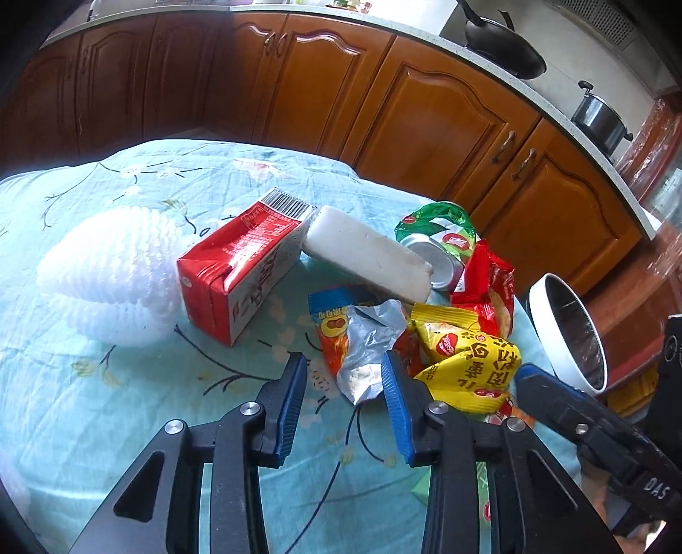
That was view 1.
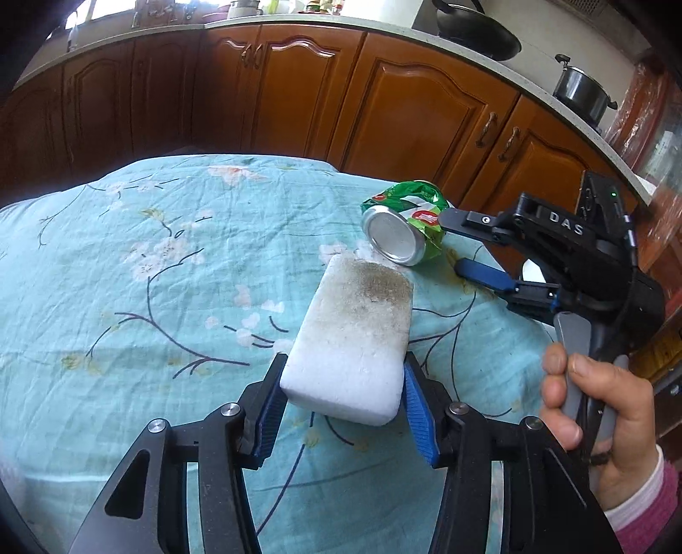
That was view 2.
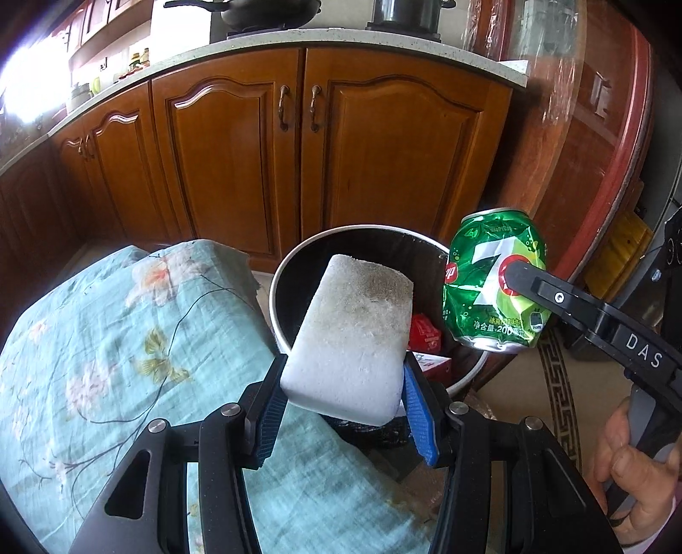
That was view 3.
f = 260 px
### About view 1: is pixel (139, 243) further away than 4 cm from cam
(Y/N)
Y

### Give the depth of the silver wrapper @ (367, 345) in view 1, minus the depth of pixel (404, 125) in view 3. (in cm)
-31.8 cm

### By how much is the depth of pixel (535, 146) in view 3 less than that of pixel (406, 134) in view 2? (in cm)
19.8 cm

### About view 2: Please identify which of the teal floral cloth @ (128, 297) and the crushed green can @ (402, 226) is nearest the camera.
the teal floral cloth

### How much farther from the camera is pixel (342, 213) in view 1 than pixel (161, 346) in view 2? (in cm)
4.4 cm

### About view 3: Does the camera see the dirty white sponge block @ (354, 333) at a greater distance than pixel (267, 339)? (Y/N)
N

